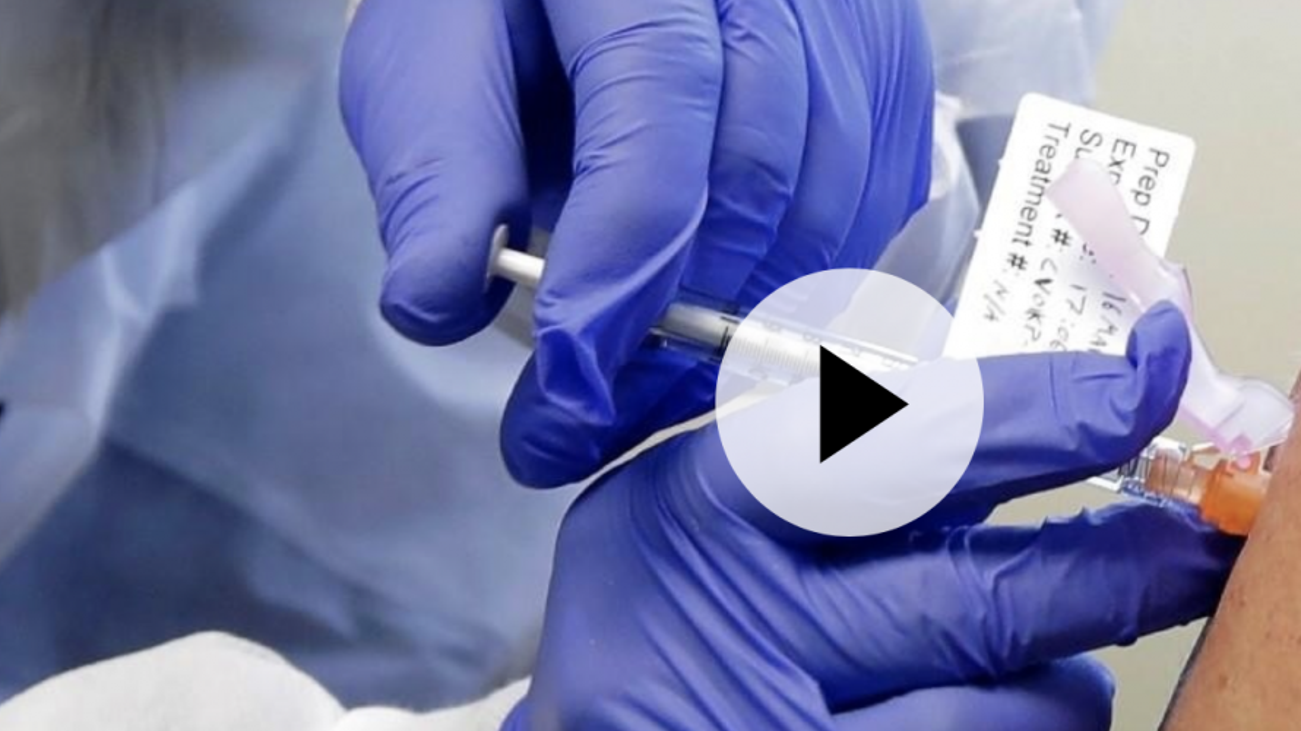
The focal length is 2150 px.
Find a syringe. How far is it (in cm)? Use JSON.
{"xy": [798, 360], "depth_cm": 33.9}
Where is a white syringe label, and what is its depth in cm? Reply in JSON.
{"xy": [1048, 250], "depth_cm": 32.8}
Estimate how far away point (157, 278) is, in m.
0.489
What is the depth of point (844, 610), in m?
0.338
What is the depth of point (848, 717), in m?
0.341
